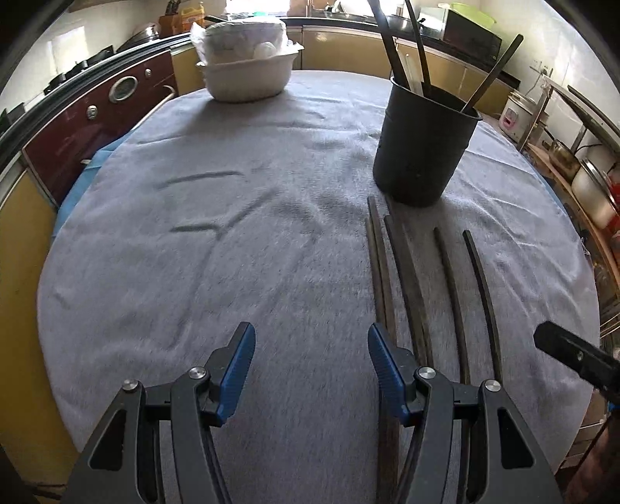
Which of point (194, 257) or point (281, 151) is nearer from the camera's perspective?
point (194, 257)

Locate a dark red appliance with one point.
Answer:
[101, 128]

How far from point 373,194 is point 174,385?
0.20m

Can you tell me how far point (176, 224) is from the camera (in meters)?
0.18

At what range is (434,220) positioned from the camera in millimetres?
193

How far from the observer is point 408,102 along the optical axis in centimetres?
13.0

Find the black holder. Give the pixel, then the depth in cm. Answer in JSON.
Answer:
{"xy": [422, 151], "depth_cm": 15.3}

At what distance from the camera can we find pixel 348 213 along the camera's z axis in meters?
0.19

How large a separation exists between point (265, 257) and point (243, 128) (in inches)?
8.23

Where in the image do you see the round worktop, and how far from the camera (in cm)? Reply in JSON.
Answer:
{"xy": [194, 271], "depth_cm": 15.7}

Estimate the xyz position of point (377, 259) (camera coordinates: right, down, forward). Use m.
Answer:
(0.049, -0.005, 0.168)

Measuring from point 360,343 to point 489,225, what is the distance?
19.3 centimetres

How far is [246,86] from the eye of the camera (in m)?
0.29

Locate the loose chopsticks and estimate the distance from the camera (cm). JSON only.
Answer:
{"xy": [407, 279], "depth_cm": 15.9}

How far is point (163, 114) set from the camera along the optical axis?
31.5cm

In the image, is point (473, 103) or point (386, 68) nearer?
point (473, 103)

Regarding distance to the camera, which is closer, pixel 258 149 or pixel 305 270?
pixel 305 270

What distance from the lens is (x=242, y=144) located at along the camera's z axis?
0.24 metres

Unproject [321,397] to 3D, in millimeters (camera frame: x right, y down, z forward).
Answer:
(7, 75, 120)

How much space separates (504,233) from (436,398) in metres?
0.23

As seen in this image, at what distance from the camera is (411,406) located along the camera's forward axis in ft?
0.21

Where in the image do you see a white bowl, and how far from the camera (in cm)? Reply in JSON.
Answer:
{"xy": [248, 78], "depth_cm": 27.5}
